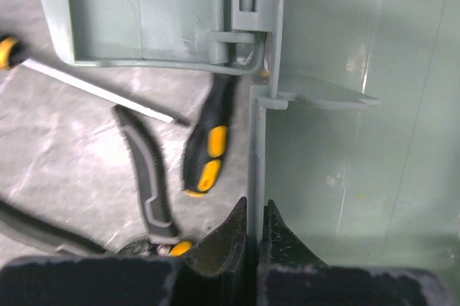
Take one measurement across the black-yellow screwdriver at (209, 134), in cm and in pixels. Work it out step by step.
Physical size ≈ 2.3 cm
Endpoints: (193, 130), (228, 139)
Apparent size = √((228 - 193)² + (139 - 130)²) = 36 px
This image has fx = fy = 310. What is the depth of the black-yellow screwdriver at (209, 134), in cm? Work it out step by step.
Depth = focal length × physical size / apparent size = 310 × 2.3 / 36 = 19.8 cm
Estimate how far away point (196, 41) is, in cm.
16.6
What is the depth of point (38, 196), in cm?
21.1
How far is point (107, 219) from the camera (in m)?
0.225
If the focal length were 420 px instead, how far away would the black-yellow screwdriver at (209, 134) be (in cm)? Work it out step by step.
Depth = focal length × physical size / apparent size = 420 × 2.3 / 36 = 26.8 cm
